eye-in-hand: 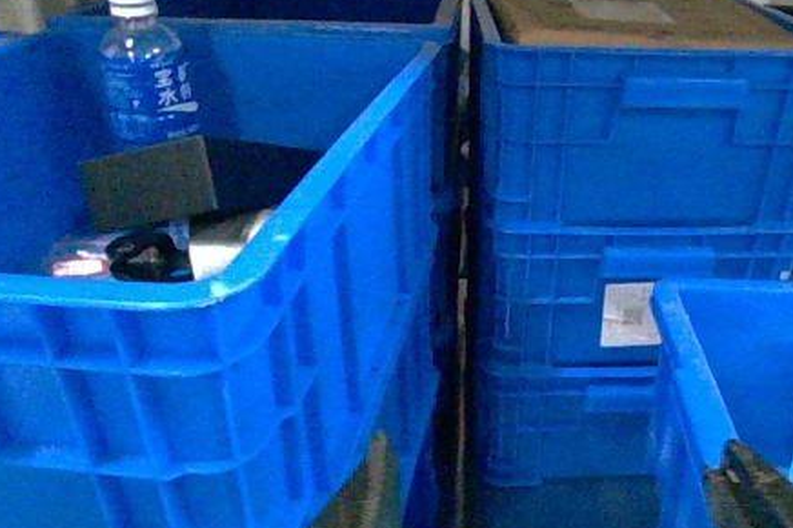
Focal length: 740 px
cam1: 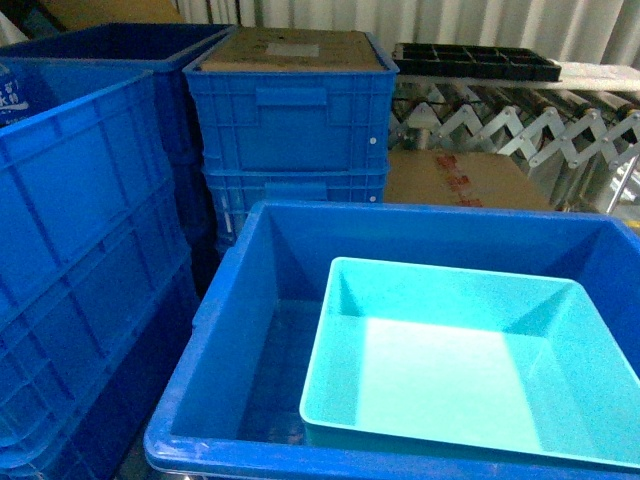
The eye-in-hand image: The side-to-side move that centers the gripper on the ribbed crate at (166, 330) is 11.1 cm left.
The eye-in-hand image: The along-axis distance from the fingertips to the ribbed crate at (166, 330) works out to 12.6 cm.
